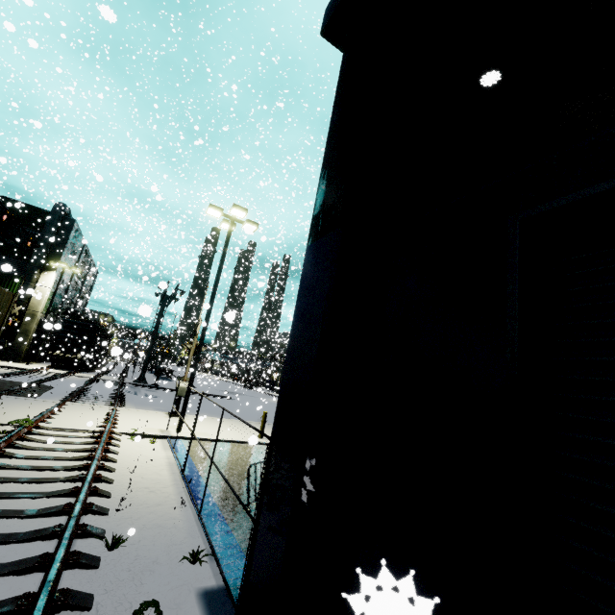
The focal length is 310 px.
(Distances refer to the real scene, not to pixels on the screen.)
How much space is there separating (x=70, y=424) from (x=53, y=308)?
31.3 m

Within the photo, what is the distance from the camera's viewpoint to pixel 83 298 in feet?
159

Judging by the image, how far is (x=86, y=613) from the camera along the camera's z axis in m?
3.36

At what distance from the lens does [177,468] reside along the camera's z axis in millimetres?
8734

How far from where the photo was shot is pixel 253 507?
6.84 meters

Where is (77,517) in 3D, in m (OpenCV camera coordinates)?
(-3.52, 3.21, 4.70)

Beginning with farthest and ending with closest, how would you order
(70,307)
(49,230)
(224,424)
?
(70,307), (49,230), (224,424)

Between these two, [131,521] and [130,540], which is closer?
[130,540]

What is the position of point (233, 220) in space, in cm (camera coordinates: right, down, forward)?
(-356, -416, 1470)

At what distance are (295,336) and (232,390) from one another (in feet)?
153

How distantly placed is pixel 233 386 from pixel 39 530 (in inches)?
2249

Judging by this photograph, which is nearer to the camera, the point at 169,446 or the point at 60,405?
the point at 169,446

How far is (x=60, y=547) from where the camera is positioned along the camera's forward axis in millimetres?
3922

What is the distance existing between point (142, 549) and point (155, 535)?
43cm

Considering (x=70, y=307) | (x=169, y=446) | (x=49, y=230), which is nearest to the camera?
(x=169, y=446)

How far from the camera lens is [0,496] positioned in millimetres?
5355

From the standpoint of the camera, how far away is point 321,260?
4.43m

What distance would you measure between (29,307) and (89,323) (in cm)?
505

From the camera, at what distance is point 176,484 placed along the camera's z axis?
7566 mm

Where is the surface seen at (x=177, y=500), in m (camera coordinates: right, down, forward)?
(-2.86, 4.23, 6.75)

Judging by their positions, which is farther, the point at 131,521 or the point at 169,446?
the point at 169,446

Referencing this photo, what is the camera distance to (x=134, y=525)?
5.41m

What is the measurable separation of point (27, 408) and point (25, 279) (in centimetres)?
2332
